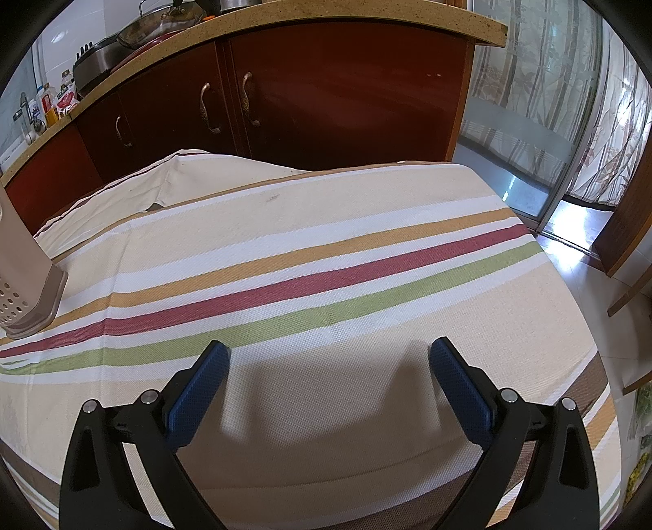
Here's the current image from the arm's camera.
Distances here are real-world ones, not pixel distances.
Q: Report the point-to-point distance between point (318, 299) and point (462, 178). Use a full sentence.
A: The estimated distance from point (462, 178) to point (318, 299) is 18.0 cm.
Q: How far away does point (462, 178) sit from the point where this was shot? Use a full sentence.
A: Measured from the camera, point (462, 178) is 19.6 cm away.
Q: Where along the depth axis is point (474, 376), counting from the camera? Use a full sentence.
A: The distance from the camera to point (474, 376) is 7.6 cm.
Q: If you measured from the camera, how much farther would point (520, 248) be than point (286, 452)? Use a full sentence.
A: The additional distance from the camera to point (520, 248), beyond point (286, 452), is 6.2 cm.
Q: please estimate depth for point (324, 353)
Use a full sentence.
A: From where the picture was taken, point (324, 353) is about 11.0 cm away.
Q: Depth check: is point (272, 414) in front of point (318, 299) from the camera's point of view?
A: Yep
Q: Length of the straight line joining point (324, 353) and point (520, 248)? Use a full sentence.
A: The straight-line distance between point (324, 353) and point (520, 248) is 16.2 cm.
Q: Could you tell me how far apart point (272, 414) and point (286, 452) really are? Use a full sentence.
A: As the crow flies, point (272, 414) to point (286, 452) is 1.8 cm.
